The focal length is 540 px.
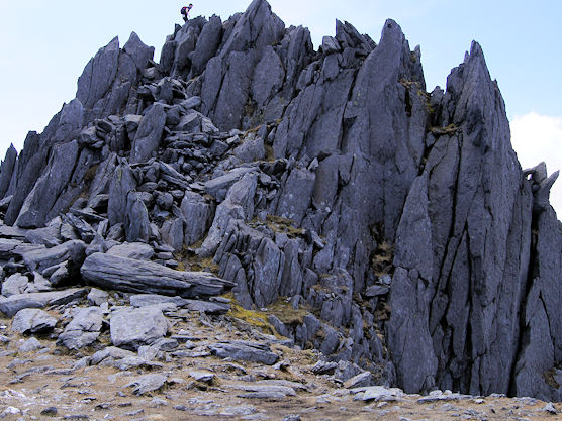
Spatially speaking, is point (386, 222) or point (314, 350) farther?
point (386, 222)

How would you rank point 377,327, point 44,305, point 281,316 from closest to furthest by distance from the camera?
point 44,305, point 281,316, point 377,327

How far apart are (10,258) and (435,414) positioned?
2802 cm

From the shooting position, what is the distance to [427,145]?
48381 mm

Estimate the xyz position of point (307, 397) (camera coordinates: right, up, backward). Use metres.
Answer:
(0.91, -6.39, -18.65)

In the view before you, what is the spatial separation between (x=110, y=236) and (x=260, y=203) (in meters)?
11.1

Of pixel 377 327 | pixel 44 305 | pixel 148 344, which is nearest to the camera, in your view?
pixel 148 344

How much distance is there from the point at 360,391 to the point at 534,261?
36853 millimetres

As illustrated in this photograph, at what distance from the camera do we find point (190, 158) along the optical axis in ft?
143

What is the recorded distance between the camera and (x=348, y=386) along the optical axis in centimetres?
2174

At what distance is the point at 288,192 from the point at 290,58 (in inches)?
708

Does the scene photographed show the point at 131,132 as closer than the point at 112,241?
No

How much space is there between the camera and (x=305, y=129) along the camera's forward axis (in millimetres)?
46605

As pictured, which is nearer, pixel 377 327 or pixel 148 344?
pixel 148 344

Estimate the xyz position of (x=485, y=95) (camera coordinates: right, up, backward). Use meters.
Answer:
(18.06, 10.20, -48.19)

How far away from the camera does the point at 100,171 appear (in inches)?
1689

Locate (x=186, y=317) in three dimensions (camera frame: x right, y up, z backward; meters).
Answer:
(-4.62, -5.22, -26.24)

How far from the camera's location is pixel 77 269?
29.9 m

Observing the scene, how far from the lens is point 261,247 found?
34926mm

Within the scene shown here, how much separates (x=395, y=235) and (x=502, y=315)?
1109 centimetres

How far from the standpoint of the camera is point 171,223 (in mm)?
35924

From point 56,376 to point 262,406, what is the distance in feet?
25.8

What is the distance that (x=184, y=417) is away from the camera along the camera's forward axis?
1509cm
